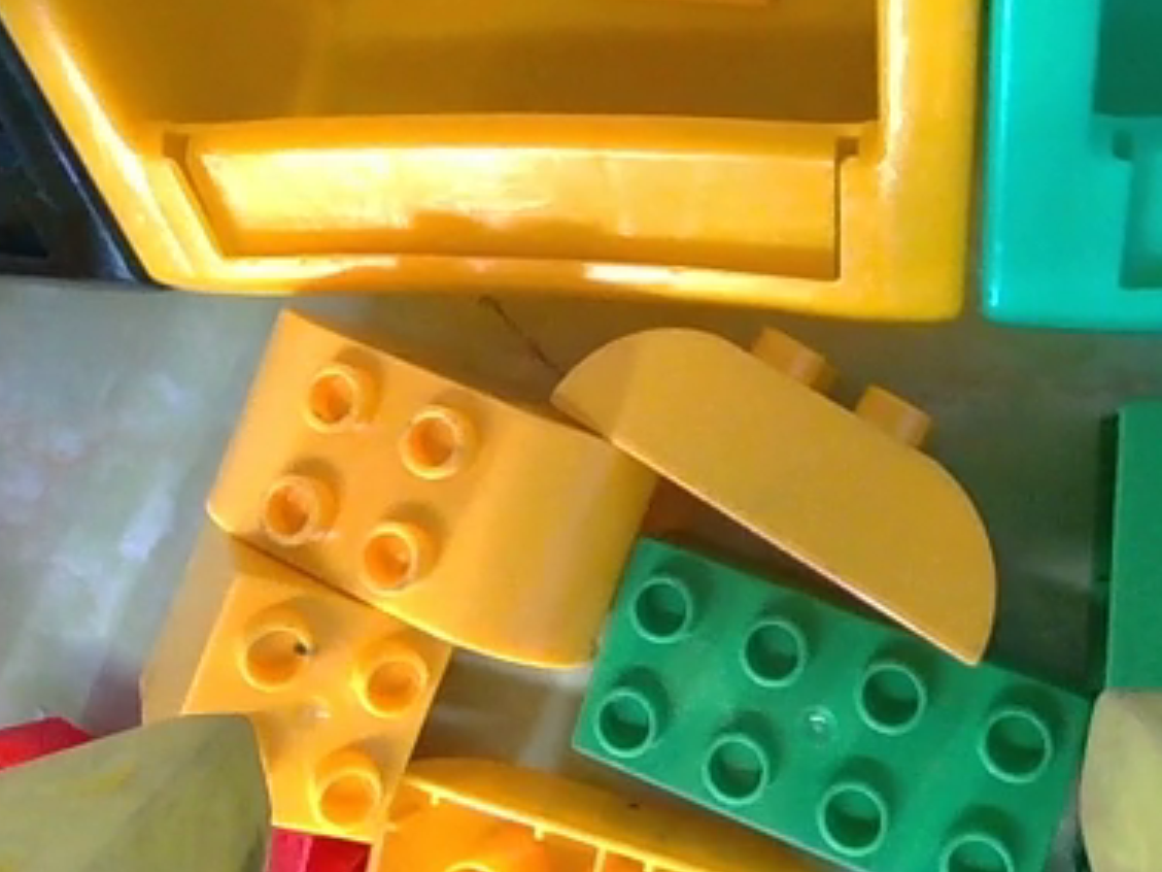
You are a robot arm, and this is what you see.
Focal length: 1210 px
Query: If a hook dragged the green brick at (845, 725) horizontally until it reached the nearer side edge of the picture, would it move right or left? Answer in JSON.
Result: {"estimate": "right"}
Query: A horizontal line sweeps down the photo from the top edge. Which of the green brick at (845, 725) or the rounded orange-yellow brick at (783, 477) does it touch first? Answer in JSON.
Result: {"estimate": "the rounded orange-yellow brick"}
